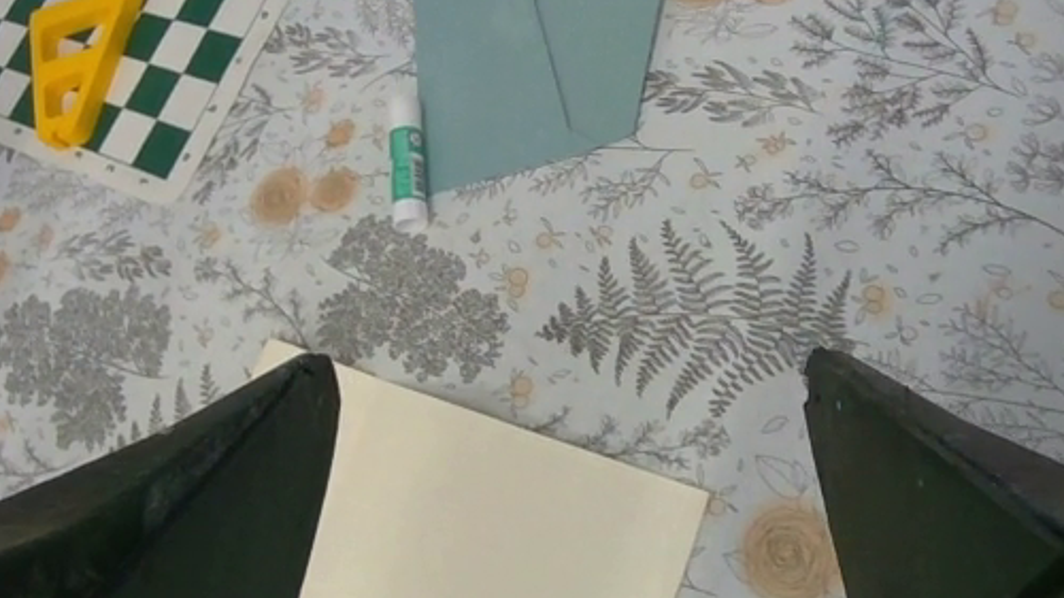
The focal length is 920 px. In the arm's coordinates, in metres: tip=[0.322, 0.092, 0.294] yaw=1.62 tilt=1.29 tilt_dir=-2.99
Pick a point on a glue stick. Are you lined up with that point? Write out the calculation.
Glue stick: pixel (405, 109)
Going straight down, the gripper lands at: (800, 544)
Offset right in the image ~ -0.203 m
Offset up in the image ~ 0.250 m
Image right, in the arm's axes = (cos(yaw), sin(yaw)) = (cos(1.62), sin(1.62)) = (-0.049, 0.999)
Image up, in the arm's axes = (-sin(yaw), cos(yaw)) = (-0.999, -0.049)
Move = offset right * image right + offset up * image up = -0.203 * (-0.049, 0.999) + 0.250 * (-0.999, -0.049) = (-0.240, -0.215) m
New position = tip + move = (0.322, 0.092) + (-0.240, -0.215) = (0.082, -0.123) m
Length of the move = sqrt((-0.240)**2 + (-0.215)**2) = 0.322 m
Lined up (within 0.02 m)? 0.322 >= 0.02, so no
